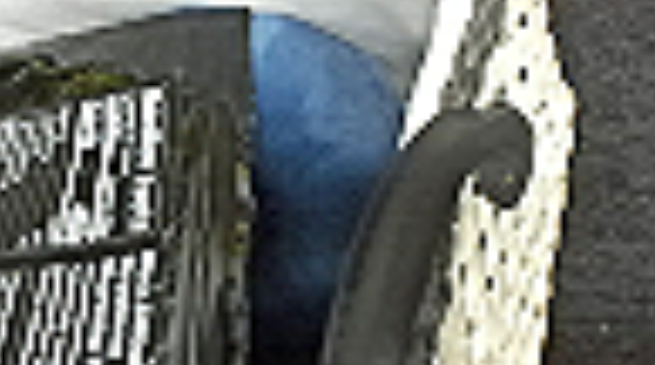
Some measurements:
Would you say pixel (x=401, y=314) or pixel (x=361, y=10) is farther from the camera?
I'd go with pixel (x=361, y=10).
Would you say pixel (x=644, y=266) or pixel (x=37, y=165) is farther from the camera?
I'd go with pixel (x=644, y=266).
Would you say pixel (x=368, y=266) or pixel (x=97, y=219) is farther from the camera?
I'd go with pixel (x=97, y=219).
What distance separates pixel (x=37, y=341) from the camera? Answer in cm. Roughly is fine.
The camera is 15 cm from pixel (x=37, y=341).
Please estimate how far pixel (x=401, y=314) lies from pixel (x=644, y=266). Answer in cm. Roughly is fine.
roughly 22 cm
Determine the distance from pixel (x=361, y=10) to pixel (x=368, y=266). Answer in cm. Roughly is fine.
Roughly 15 cm in a straight line.
